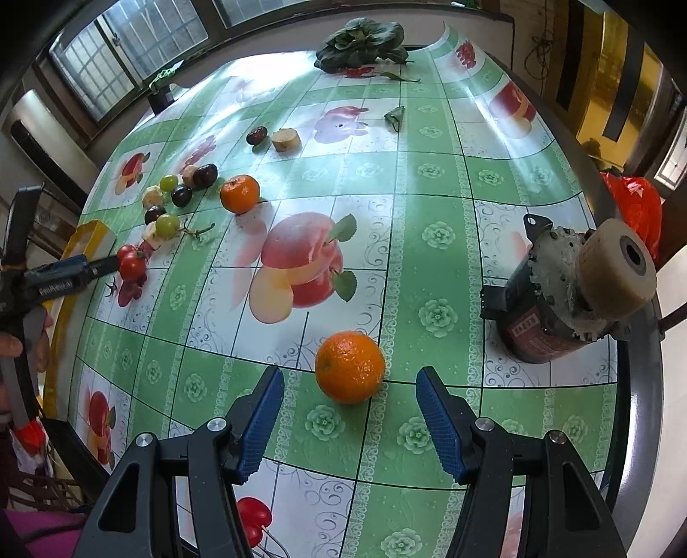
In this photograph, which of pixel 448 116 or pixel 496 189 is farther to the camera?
pixel 448 116

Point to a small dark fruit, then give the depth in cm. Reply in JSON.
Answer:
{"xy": [256, 135], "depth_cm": 24.9}

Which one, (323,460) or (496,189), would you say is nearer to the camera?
(323,460)

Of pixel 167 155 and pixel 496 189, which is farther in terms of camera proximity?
pixel 167 155

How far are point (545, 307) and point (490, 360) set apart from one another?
58mm

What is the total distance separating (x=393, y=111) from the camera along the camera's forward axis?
0.786 ft

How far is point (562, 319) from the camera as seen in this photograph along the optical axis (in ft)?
0.26

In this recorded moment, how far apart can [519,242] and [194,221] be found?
293 millimetres

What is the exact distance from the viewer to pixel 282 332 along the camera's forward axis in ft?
0.54

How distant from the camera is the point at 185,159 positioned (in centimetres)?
30.5

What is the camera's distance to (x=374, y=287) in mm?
164

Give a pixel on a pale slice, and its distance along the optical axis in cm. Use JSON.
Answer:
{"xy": [285, 140], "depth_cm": 23.4}

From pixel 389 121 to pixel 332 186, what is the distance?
12.0cm

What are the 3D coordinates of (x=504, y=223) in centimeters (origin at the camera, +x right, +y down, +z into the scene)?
(11.6, -5.9, 16.2)

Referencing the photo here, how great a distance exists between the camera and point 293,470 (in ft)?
0.43

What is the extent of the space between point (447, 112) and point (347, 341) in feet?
0.94

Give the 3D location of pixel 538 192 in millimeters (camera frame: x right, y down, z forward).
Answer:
(158, -92, 160)

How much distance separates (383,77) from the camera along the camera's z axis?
0.29 metres

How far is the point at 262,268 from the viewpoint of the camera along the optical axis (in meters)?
0.19
